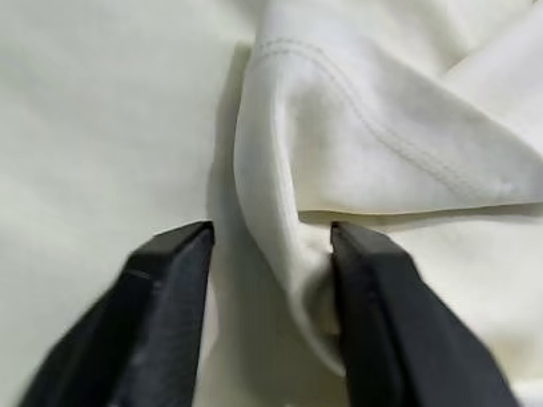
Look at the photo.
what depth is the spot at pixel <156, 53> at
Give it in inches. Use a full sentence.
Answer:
The image puts the spot at pixel <156, 53> at a depth of 4.2 inches.
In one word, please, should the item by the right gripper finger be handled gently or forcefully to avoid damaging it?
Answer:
Gently
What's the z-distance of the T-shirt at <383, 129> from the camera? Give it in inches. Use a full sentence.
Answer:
From the look of it, the T-shirt at <383, 129> is 4.2 inches from the camera.
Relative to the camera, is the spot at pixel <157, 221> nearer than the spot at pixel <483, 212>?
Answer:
yes
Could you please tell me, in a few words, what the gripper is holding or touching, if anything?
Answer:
White stitched fabric
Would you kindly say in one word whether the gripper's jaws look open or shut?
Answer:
Open
